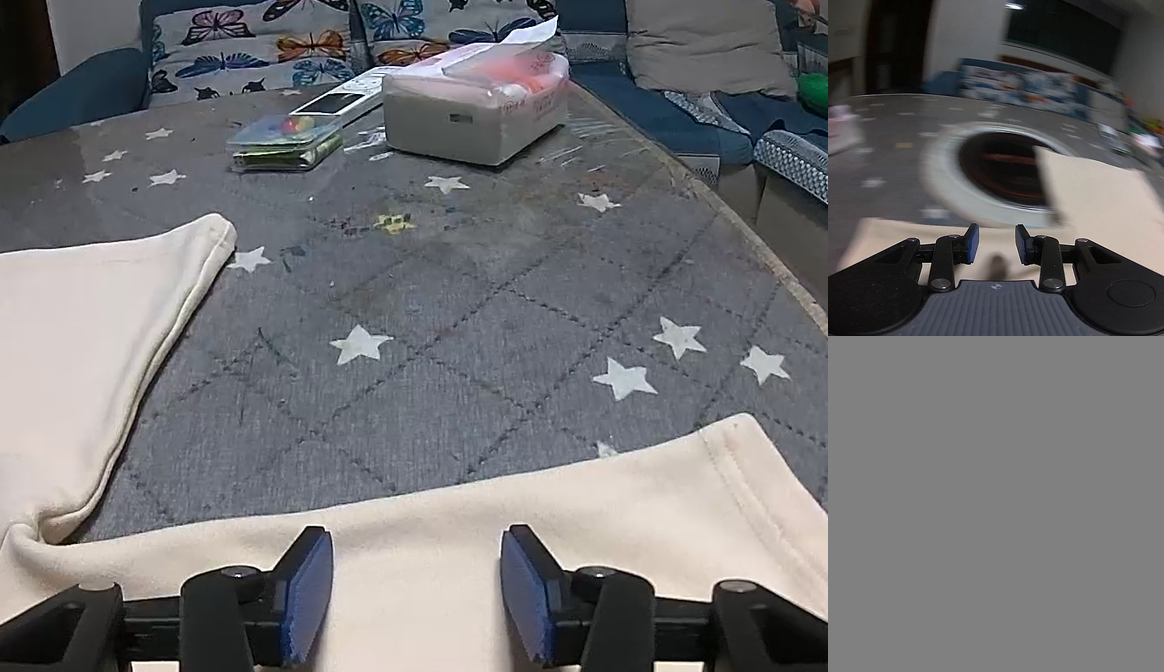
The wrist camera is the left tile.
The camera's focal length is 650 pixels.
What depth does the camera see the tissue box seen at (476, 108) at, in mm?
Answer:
379 mm
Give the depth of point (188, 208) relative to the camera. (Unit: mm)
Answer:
376 mm
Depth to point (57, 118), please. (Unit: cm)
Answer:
129.7 cm
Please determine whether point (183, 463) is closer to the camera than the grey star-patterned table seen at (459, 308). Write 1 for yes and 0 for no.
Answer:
1
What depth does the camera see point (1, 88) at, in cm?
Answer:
297.1 cm
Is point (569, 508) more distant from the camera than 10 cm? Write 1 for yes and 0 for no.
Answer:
1
